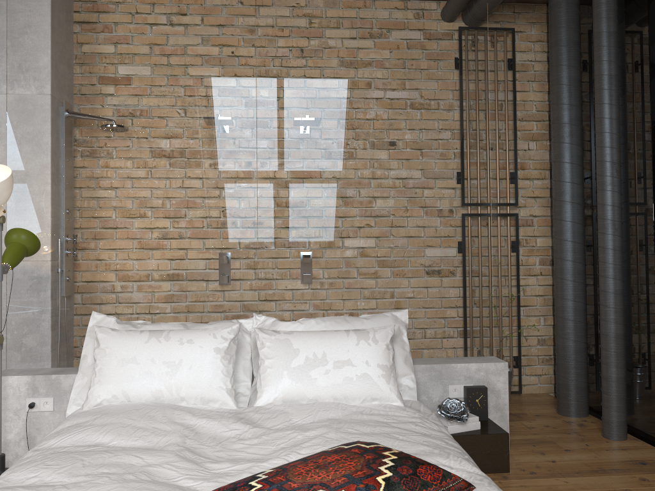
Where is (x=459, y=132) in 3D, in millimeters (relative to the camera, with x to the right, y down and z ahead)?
(800, -684, 3434)

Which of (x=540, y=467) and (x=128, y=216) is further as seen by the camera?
(x=128, y=216)

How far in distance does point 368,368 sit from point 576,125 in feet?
7.73

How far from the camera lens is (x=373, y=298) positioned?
3.37m

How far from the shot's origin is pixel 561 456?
3.09m

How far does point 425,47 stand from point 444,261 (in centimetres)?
130

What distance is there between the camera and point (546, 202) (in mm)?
4562

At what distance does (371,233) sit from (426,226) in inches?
13.3

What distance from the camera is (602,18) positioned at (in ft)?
11.2

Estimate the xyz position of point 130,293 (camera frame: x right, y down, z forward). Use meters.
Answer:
(-1.13, 0.28, 3.25)

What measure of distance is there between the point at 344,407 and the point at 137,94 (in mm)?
2113

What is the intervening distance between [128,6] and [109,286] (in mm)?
1625

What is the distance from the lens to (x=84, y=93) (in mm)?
3257

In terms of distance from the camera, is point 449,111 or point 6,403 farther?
point 449,111

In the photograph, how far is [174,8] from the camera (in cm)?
331

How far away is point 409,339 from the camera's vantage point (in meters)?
3.38

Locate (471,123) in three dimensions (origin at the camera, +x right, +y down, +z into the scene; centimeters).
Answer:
(87, -74, 344)

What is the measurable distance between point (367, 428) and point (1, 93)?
3340mm

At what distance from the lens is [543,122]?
458cm

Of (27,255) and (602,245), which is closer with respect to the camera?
(27,255)

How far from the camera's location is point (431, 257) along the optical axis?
3402 mm
